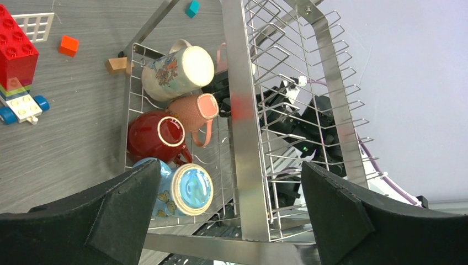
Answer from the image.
What's the distance from my viewpoint to the light blue mug at x=184, y=199, in inches? A rough figure will do. 14 in
For the next grasp on the red mug at x=157, y=132, shift left or shift right? left
Forward distance along the gripper's axis, fingertips to the red mug at x=157, y=132, in inches? A rough figure will do. 7 in
Relative to the TCP, is the light blue mug at x=184, y=199 off to the right? no
